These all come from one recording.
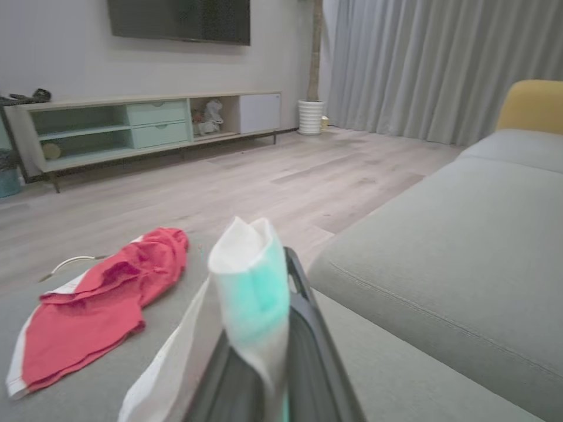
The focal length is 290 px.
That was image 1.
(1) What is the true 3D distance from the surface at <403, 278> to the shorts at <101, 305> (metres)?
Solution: 0.46 metres
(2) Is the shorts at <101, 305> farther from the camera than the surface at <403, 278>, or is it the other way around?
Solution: the surface at <403, 278>
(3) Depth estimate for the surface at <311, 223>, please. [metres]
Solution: 1.44 metres
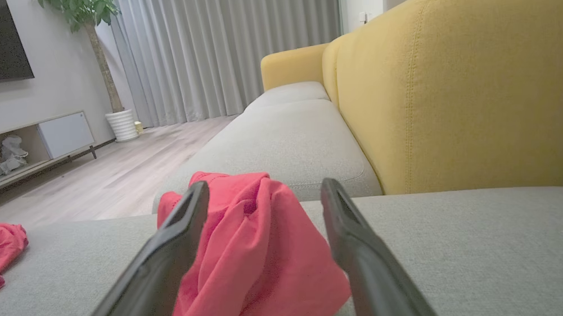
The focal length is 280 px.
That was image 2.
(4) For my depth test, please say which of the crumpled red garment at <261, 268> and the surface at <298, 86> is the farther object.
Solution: the surface at <298, 86>
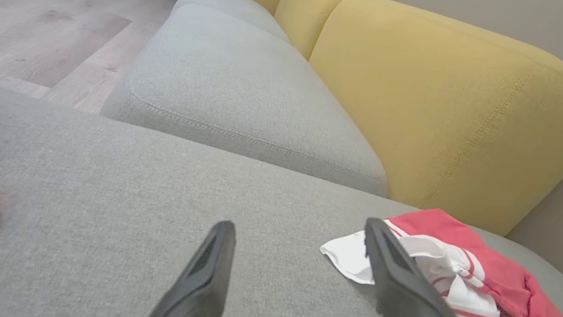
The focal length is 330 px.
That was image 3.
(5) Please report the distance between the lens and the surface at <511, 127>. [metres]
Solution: 0.59 metres
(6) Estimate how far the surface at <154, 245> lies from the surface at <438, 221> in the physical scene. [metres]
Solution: 0.28 metres
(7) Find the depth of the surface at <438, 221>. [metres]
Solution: 0.34 metres
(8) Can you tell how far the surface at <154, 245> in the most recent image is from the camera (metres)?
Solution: 0.23 metres
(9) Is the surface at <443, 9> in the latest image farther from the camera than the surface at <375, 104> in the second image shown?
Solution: yes
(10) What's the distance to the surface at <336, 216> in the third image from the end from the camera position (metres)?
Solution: 1.52 metres
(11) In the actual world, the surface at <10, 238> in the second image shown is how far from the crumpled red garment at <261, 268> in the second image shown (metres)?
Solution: 0.48 metres
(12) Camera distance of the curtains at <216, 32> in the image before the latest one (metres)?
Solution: 3.56 metres
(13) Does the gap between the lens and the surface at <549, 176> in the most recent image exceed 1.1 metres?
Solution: no
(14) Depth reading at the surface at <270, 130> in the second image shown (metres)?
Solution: 0.96 metres
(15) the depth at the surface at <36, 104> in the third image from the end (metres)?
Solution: 1.55 metres
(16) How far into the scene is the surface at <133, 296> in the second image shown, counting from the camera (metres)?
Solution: 0.06 metres
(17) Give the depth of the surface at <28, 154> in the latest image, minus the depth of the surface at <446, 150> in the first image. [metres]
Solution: -2.74 metres
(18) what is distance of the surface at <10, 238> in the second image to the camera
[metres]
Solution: 0.39 metres
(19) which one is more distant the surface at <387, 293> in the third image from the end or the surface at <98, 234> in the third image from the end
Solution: the surface at <98, 234> in the third image from the end
